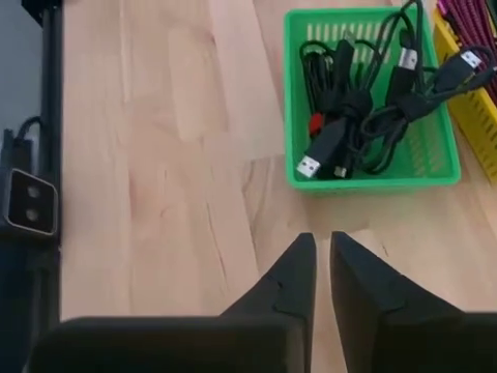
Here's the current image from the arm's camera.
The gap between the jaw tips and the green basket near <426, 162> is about 17.2 centimetres.
